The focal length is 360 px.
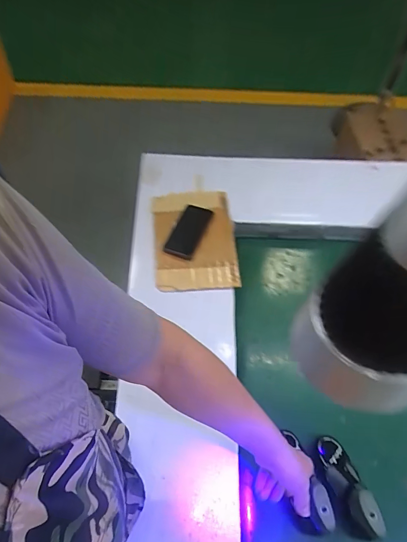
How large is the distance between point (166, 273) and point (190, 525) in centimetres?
57.7

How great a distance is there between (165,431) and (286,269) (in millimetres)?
553

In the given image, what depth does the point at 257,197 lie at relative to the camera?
1.377m

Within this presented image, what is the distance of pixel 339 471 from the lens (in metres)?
0.624

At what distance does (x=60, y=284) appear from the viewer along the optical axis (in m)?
0.269

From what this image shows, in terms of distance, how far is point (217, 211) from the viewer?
1.088 meters

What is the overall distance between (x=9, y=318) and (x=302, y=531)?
0.686 metres

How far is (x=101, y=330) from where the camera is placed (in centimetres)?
30.6

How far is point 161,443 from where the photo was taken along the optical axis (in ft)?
2.104

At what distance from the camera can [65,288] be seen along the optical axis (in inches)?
10.73

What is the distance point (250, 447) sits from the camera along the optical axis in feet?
1.598

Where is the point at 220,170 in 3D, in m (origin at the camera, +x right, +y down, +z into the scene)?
(0.048, -0.277, 1.292)

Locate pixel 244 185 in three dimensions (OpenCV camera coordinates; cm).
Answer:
(12.6, -24.1, 132.7)

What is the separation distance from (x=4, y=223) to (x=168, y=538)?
0.581m

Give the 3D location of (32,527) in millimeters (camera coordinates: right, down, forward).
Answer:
(-118, 174, 203)

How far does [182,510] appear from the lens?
0.562m
